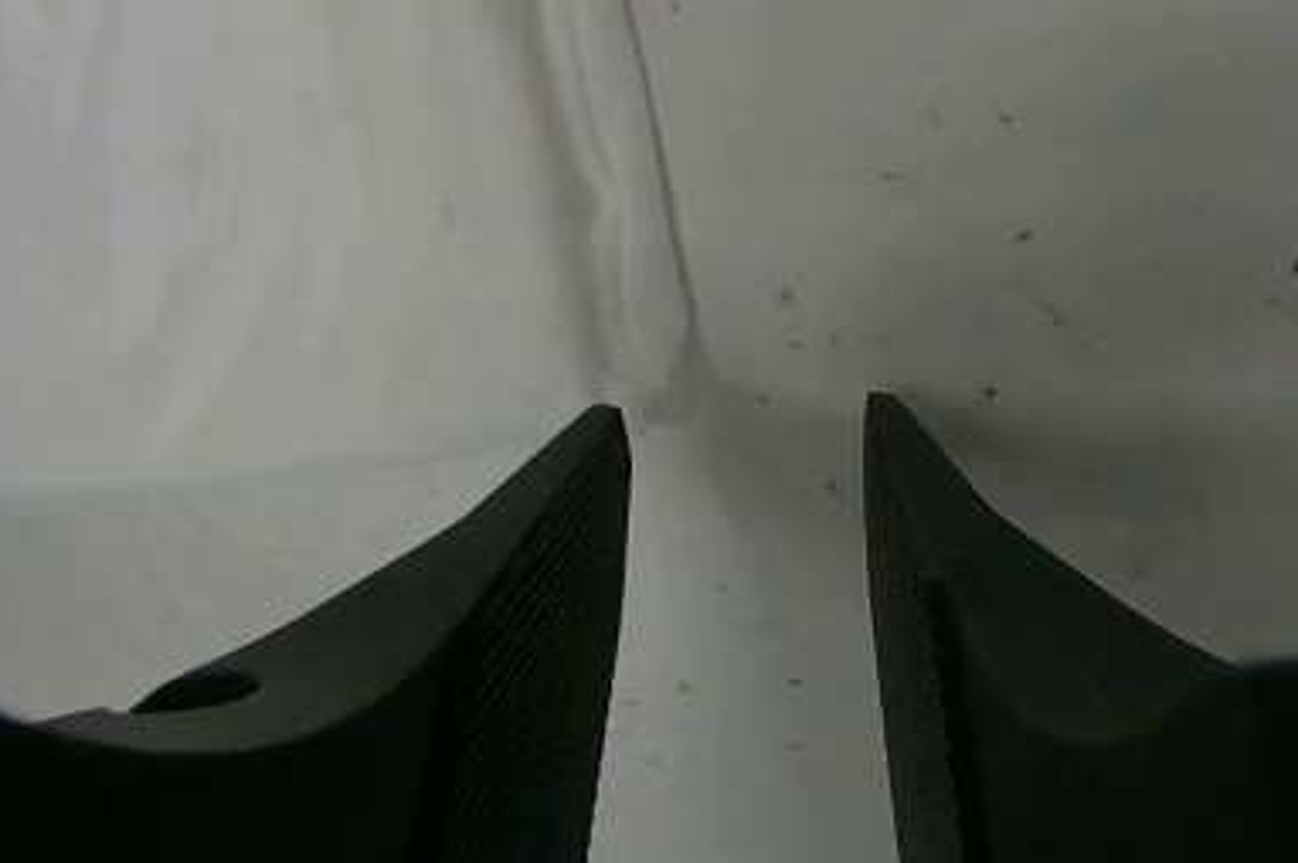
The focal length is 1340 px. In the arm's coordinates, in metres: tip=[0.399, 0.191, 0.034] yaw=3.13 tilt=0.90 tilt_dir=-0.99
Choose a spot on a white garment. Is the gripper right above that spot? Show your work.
White garment: pixel (174, 124)
Going straight down, the gripper lands at: (798, 407)
Gap right in the picture ≈ -0.121 m
Gap up in the picture ≈ 0.031 m
Picture right, in the arm's axes = (cos(yaw), sin(yaw)) = (cos(3.13), sin(3.13)) = (-1.000, 0.012)
Picture up, in the arm's axes = (-sin(yaw), cos(yaw)) = (-0.012, -1.000)
Move = gap right × picture right + gap up × picture up = -0.121 × (-1.000, 0.012) + 0.031 × (-0.012, -1.000) = (0.121, -0.032) m
Target = tip + move = (0.399, 0.191) + (0.121, -0.032) = (0.520, 0.159) m
Distance to move = √(0.121² + (-0.032)²) = 0.125 m
Lined up (within 0.02 m)? 0.125 ≥ 0.02, so no
